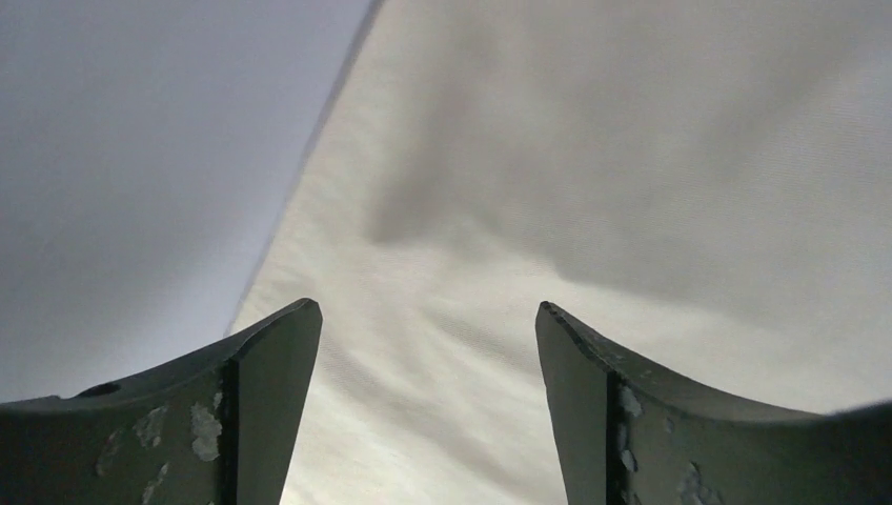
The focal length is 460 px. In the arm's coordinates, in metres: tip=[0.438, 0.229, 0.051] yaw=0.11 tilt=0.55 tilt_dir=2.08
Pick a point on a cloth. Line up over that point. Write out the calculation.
Cloth: at (608, 157)
Going straight down, the gripper lands at: (448, 270)
Offset right in the picture ≈ 0.054 m
Offset up in the picture ≈ 0.047 m
Picture right, in the arm's axes = (cos(yaw), sin(yaw)) = (cos(0.11), sin(0.11)) = (0.994, 0.110)
Picture up, in the arm's axes = (-sin(yaw), cos(yaw)) = (-0.110, 0.994)
Move = offset right * picture right + offset up * picture up = 0.054 * (0.994, 0.110) + 0.047 * (-0.110, 0.994) = (0.049, 0.053) m
Target = tip + move = (0.438, 0.229) + (0.049, 0.053) = (0.487, 0.282) m
Distance to move = sqrt(0.049^2 + 0.053^2) = 0.072 m
Lined up to begin with (within 0.02 m)? 0.072 >= 0.02, so no
